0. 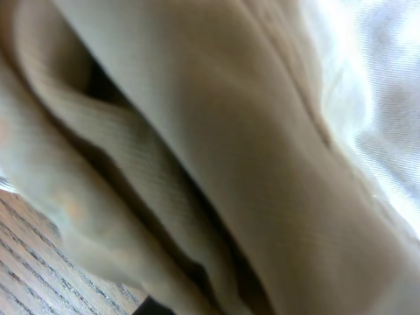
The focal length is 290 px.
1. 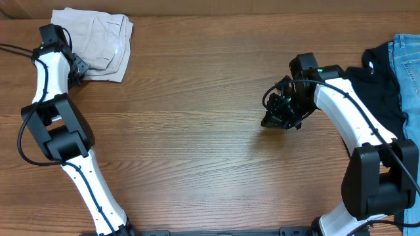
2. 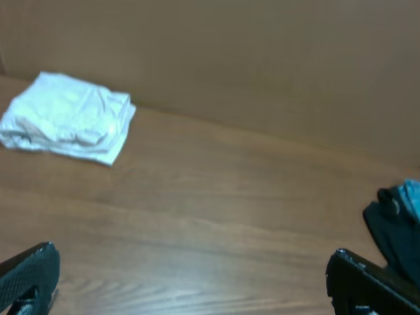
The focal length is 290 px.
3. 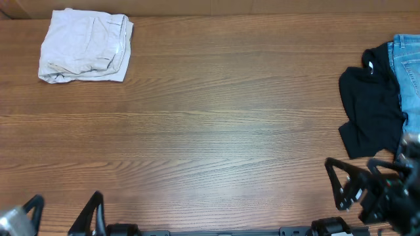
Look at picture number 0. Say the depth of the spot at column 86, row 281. It's 10.2 cm away.
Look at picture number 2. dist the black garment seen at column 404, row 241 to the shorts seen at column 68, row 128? My estimate is 93.8 cm.
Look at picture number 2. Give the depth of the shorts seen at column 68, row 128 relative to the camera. It's about 66.9 cm away.
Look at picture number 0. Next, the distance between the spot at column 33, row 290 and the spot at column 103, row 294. 2.7 cm
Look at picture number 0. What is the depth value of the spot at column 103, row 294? About 10.3 cm.
